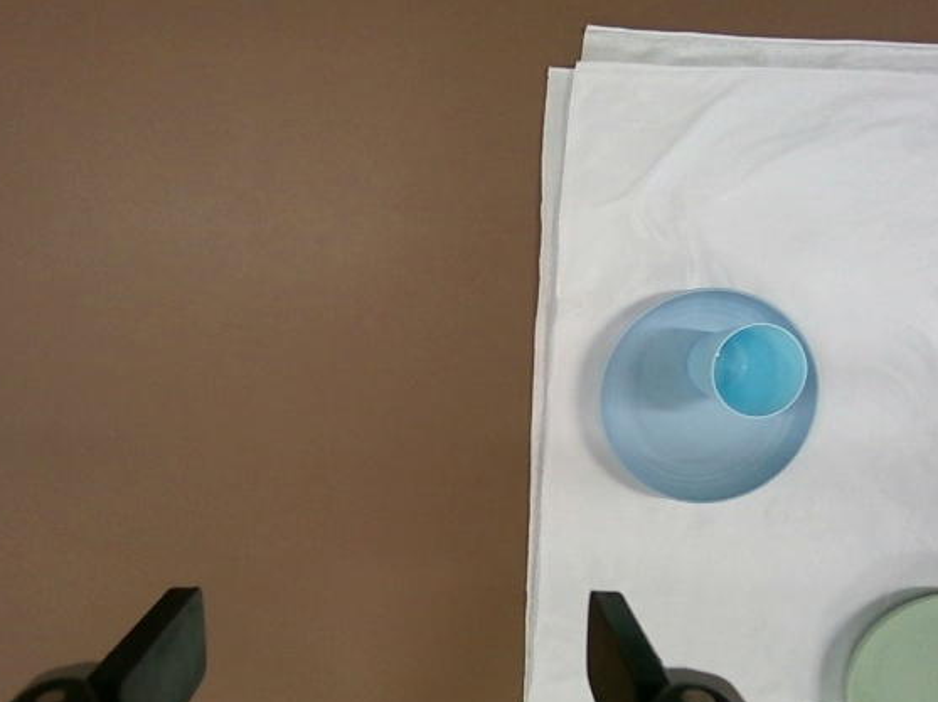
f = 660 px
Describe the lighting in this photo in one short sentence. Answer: The lighting is soft and fairly even, with faint shadows around the objects.
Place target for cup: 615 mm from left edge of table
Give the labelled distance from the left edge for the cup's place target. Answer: 615 mm
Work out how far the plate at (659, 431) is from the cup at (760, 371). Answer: about 102mm
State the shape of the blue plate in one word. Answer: Round
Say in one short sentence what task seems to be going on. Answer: A gripper seems to be setting or clearing dishes on a table.
